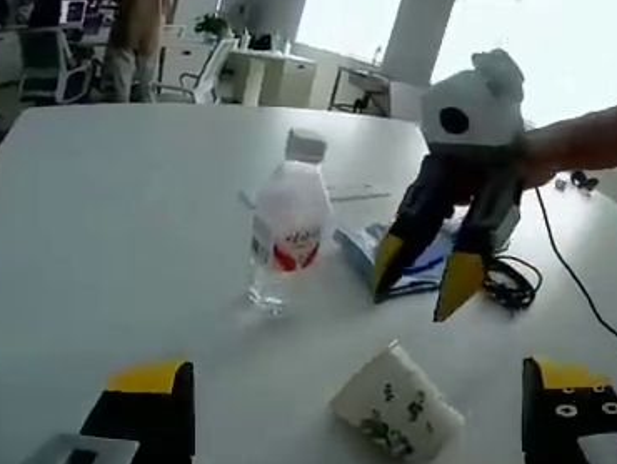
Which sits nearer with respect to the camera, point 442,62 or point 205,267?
point 205,267

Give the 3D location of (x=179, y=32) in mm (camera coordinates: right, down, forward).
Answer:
(-1655, -2351, 3565)

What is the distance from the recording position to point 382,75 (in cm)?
313.9

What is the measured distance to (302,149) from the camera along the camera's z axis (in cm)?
25.9

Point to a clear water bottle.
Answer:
[287, 222]

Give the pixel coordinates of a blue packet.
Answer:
(376, 251)

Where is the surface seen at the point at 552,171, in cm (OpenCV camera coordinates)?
(21.6, -5.3, 25.5)

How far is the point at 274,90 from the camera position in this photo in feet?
11.135

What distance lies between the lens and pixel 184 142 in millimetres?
663

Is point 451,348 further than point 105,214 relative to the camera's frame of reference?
No

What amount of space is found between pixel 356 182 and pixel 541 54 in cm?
235.9

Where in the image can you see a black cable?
(519, 282)

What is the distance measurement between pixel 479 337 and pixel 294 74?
3408mm

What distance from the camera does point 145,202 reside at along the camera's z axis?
0.449 meters

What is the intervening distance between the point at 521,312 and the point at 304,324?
11.72 inches

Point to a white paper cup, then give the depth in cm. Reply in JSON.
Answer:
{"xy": [397, 423], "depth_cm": 20.2}

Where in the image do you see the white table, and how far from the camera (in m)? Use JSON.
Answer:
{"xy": [82, 247], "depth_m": 0.339}

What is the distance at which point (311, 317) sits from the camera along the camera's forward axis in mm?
341

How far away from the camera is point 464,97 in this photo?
216mm

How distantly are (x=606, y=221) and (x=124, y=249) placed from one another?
1.412 meters

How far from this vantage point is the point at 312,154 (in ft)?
0.851

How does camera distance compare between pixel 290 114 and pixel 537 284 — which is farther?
pixel 290 114
